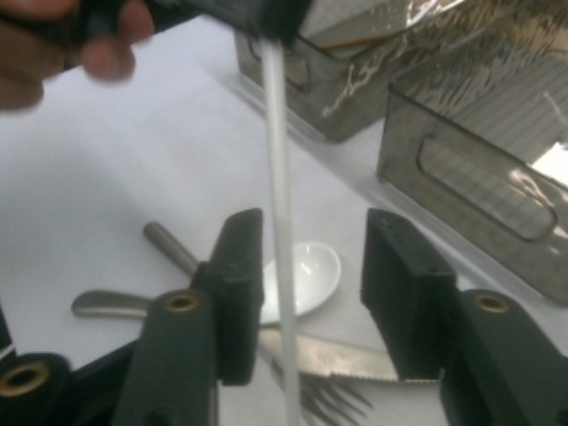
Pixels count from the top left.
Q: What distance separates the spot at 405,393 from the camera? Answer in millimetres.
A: 200 mm
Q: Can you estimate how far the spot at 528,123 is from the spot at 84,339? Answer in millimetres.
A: 363 mm
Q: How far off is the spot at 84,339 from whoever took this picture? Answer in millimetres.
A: 229 mm
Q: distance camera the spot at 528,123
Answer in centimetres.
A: 31.6 cm
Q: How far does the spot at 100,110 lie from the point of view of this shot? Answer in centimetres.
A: 36.8 cm
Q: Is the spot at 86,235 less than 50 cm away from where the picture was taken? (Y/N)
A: Y
